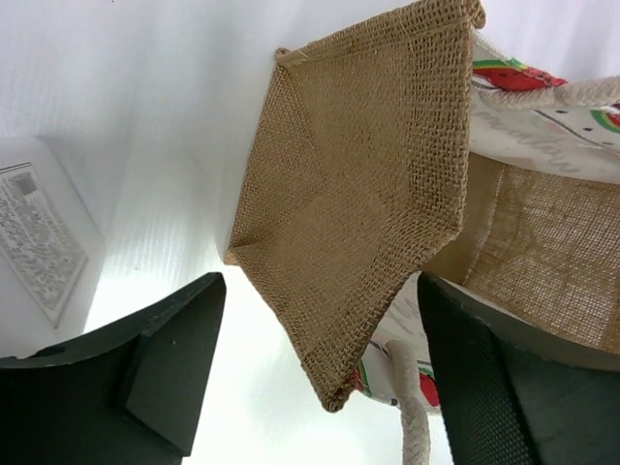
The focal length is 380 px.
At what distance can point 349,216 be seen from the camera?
0.533 ft

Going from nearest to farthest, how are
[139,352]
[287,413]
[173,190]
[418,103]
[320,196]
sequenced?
[139,352] → [418,103] → [320,196] → [173,190] → [287,413]

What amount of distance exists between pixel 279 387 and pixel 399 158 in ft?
0.72

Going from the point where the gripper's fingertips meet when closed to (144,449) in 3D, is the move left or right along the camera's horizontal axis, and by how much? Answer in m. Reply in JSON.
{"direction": "left", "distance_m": 0.040}

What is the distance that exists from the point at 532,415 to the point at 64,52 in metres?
0.24

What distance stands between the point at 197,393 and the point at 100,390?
0.06 meters

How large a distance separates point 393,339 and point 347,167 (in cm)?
8.1

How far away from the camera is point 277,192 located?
221 millimetres

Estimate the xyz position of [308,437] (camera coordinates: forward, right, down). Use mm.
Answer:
(315, -5, 171)

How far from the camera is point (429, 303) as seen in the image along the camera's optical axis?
132mm

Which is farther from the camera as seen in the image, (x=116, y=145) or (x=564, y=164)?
(x=564, y=164)

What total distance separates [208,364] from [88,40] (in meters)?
0.17

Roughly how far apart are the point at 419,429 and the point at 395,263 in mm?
62

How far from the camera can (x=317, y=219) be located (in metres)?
0.18

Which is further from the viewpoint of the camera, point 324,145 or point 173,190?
point 173,190

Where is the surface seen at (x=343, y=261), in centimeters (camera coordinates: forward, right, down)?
(15.2, 1.1, 1.1)

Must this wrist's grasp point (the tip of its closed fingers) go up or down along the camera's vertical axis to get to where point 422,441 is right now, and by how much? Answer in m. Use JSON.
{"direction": "down", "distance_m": 0.055}

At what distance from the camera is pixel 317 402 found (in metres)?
0.31

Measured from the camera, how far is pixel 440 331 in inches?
4.76

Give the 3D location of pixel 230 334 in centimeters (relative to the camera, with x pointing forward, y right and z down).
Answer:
(26.4, -5.9, 7.1)

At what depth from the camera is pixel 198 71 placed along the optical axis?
215 mm

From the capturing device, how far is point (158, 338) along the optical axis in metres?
0.09

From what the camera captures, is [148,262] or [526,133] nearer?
[526,133]

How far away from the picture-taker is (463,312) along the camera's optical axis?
0.10m

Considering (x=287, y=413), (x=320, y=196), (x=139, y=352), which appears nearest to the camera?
(x=139, y=352)

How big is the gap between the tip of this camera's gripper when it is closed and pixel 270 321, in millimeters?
137

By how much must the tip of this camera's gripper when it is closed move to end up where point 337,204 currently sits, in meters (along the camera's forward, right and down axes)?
(0.024, 0.009, -0.032)
